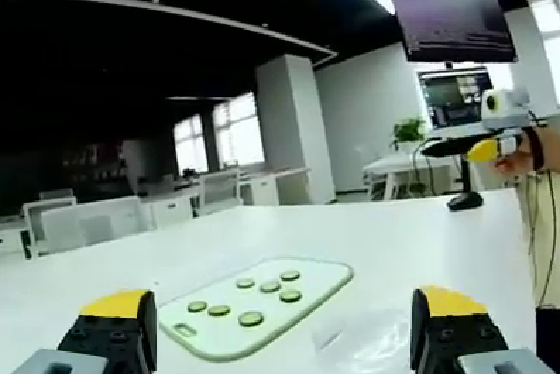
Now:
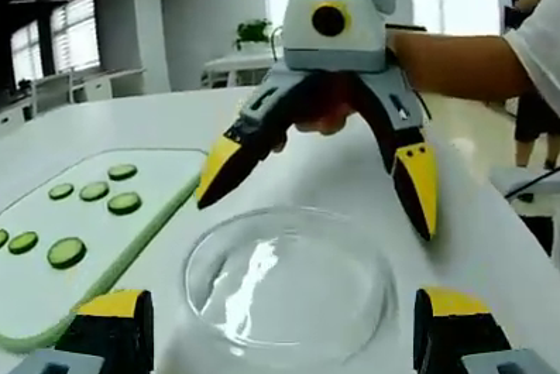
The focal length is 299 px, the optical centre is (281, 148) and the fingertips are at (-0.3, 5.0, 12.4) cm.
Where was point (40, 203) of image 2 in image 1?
[230, 289]
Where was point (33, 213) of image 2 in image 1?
[225, 295]
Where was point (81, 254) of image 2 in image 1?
[260, 320]
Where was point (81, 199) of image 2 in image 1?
[260, 290]
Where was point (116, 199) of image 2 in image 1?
[285, 293]
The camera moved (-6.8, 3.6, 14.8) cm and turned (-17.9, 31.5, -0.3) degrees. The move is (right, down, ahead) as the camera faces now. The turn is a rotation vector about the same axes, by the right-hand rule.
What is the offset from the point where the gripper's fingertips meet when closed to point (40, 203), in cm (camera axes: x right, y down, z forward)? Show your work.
Same point in image 1: (230, 289)
Lens distortion: too large to triangulate
Depth by eye ≈ 22.8 cm
Right of the camera ≈ -24.7 cm
Down from the camera ≈ 5.7 cm
From the fingertips = (right, down, depth) − fingertips = (-24.7, 5.7, 22.8) − (-0.3, 5.0, 12.4) = (-24.4, 0.7, 10.4) cm
Between the fingers? no
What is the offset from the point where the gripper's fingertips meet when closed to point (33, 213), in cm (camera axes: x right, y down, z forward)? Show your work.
Same point in image 1: (225, 295)
Lens distortion: too large to triangulate
Depth by eye ≈ 20.9 cm
Right of the camera ≈ -23.9 cm
Down from the camera ≈ 6.3 cm
From the fingertips = (right, down, depth) − fingertips = (-23.9, 6.3, 20.9) − (-0.3, 5.0, 12.4) = (-23.6, 1.3, 8.5) cm
Between the fingers? no
